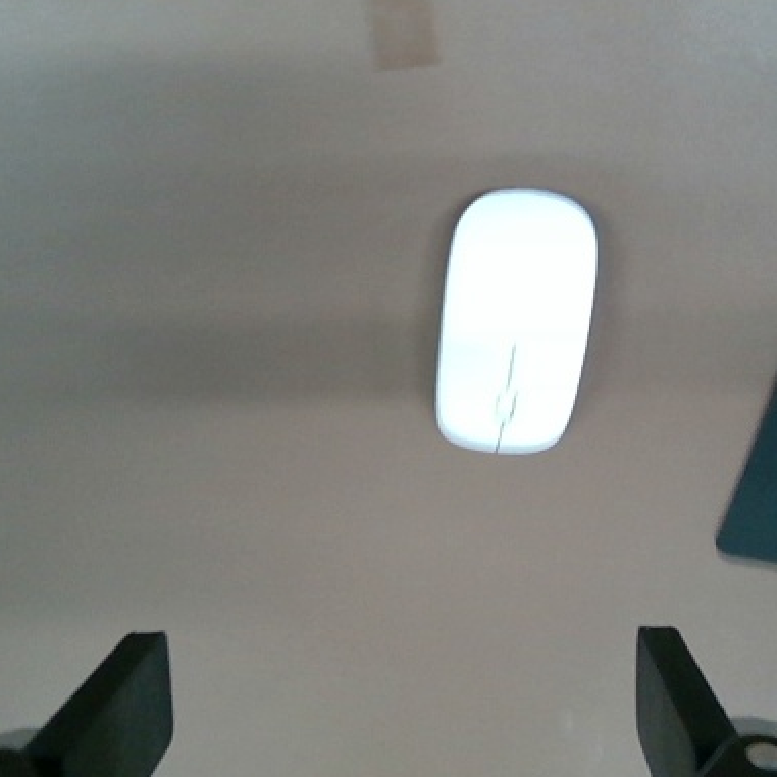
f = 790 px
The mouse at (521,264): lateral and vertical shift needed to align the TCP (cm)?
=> right by 3.5 centimetres, up by 8.1 centimetres
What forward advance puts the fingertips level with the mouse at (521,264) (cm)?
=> 15.0 centimetres
